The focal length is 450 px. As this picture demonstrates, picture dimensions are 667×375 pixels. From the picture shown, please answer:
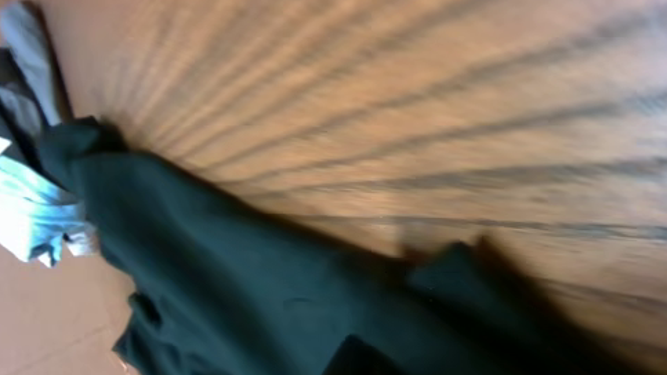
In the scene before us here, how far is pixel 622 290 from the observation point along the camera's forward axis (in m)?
0.063

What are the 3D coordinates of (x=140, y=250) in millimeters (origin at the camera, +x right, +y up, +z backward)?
(-99, -33, -237)

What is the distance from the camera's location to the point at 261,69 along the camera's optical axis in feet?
0.456

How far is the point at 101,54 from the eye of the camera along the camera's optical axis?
1.079 feet

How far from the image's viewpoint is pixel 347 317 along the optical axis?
11.6 cm

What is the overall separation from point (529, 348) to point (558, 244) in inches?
0.79

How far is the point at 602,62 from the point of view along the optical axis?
5.8 centimetres

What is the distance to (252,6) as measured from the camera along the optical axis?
0.134m

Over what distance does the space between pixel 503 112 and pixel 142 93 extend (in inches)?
9.20

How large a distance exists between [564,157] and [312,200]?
0.260 ft

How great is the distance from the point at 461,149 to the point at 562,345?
0.126 feet

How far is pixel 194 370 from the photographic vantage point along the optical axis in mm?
242

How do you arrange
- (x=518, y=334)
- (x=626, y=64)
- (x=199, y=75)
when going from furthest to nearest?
(x=199, y=75) > (x=518, y=334) > (x=626, y=64)

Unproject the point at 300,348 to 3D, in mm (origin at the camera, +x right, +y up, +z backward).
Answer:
(-11, -54, -151)

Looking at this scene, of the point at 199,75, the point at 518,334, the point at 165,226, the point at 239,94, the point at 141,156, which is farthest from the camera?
the point at 141,156

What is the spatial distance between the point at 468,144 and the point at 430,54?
0.018 m

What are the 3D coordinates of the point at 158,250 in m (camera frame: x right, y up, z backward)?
(-0.087, -0.032, -0.230)

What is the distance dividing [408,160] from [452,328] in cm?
3.6

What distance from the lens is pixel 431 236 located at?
0.311 feet

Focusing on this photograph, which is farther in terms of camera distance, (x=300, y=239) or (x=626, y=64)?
(x=300, y=239)

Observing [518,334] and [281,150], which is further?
[281,150]

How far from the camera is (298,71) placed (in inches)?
4.79

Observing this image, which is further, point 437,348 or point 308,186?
point 308,186
